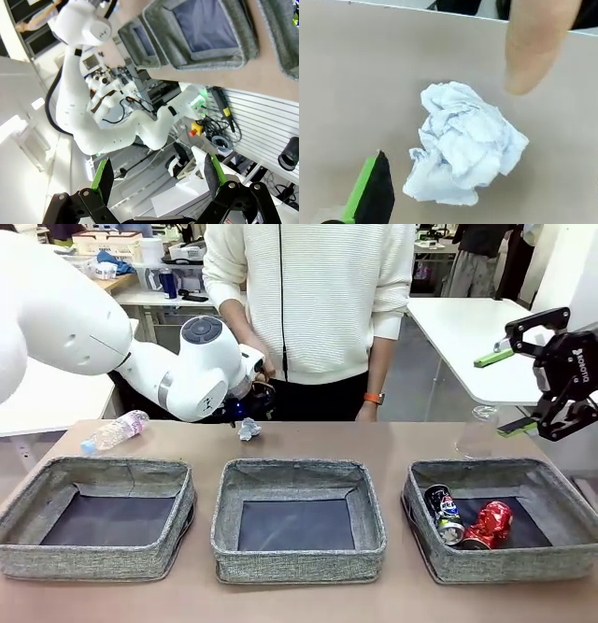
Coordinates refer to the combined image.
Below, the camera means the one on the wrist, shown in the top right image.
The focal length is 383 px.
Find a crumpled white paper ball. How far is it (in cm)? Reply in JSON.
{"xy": [465, 143], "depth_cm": 15.7}
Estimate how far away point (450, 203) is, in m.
0.170
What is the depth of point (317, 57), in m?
0.182
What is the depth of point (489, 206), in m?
0.188
